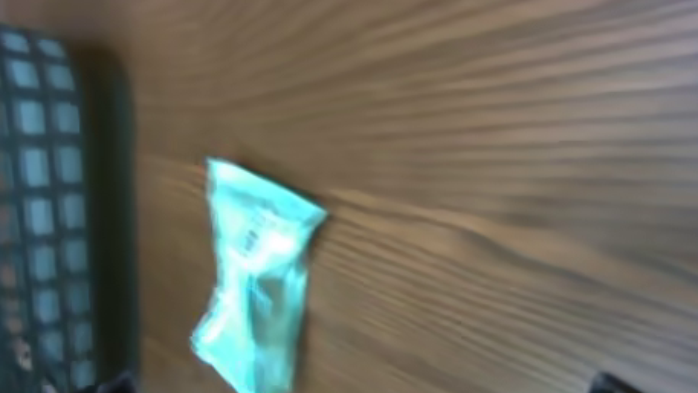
How much farther from the camera is point (x=410, y=63) than point (x=634, y=315)?
Options: 2.4 cm | 1.6 cm | 5.2 cm | 3.5 cm
5.2 cm
Pick the nearer of point (x=434, y=199) and point (x=607, y=175).
Options: point (x=607, y=175) | point (x=434, y=199)
point (x=607, y=175)
depth from camera for point (x=419, y=234)
Options: 22.1 cm | 41.0 cm
22.1 cm
Along the viewing direction, how far away is point (x=649, y=159)?
Options: 32.3 cm | 67.2 cm | 15.5 cm
15.5 cm
In this picture, how far from the camera is point (x=445, y=130)?
Options: 20.6 cm | 38.6 cm
20.6 cm
Can you estimate how far point (x=649, y=159) is from point (x=634, y=315)?
Options: 5.2 cm | 11.2 cm
5.2 cm
